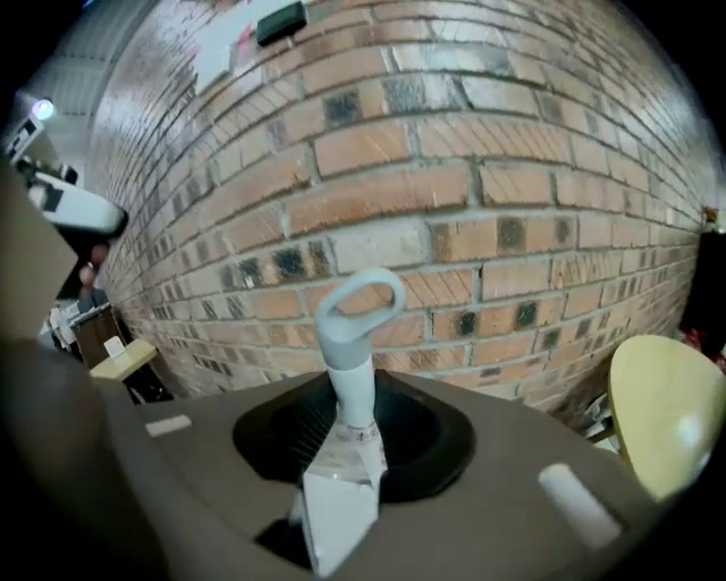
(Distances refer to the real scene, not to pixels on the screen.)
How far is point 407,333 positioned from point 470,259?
133 mm

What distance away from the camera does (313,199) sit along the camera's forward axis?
198 mm

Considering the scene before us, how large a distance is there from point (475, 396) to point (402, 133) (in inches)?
9.60

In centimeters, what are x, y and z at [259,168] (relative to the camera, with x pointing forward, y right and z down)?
(19.1, -14.7, -16.9)

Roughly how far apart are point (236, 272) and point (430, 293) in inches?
12.37

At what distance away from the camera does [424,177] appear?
17.0 centimetres

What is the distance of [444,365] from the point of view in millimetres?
255

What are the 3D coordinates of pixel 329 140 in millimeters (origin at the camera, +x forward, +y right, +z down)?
(167, -41, -179)

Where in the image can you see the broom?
(347, 369)

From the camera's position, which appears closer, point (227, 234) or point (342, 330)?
point (342, 330)

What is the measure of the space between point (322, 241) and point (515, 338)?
333 mm

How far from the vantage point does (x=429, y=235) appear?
0.635ft

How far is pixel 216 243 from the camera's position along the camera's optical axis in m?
0.246

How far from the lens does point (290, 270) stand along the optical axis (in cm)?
23.9

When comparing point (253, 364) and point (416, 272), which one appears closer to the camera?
point (416, 272)

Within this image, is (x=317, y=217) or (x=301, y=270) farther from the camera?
(x=301, y=270)

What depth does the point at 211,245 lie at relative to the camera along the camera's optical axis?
0.250 m

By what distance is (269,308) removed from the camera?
0.891 feet
